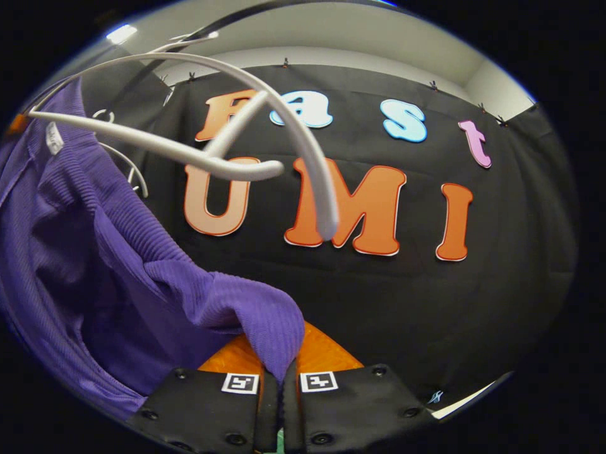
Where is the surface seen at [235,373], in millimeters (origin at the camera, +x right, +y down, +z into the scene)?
(-28, 76, 65)

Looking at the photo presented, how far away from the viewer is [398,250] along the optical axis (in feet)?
2.02

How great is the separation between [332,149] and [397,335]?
2.584 ft

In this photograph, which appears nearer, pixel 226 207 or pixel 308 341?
pixel 308 341

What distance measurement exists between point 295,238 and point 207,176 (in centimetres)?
44.4

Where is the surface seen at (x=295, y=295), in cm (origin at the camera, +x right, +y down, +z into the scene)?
(-2.0, 25.8, 63.8)

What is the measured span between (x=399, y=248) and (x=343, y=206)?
244mm

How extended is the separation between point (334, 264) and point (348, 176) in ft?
1.07

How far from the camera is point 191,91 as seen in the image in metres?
0.73

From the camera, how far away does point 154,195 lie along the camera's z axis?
0.71 meters

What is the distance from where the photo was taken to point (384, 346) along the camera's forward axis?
1.915 feet

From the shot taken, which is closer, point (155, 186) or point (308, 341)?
point (308, 341)

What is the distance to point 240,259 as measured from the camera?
0.67 meters

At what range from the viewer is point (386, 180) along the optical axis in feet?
2.06

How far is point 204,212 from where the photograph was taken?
70.4cm

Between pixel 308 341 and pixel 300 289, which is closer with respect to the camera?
pixel 308 341

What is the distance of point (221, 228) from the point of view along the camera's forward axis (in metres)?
0.69

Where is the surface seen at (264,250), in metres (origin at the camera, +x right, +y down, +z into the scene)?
(-0.127, 0.090, 0.661)

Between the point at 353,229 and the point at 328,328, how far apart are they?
391mm

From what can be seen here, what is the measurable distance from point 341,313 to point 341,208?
0.39 m

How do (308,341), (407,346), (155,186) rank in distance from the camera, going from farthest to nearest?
(155,186) > (407,346) > (308,341)

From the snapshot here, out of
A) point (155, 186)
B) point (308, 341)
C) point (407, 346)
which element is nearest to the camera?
point (308, 341)

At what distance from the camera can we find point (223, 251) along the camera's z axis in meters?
0.68
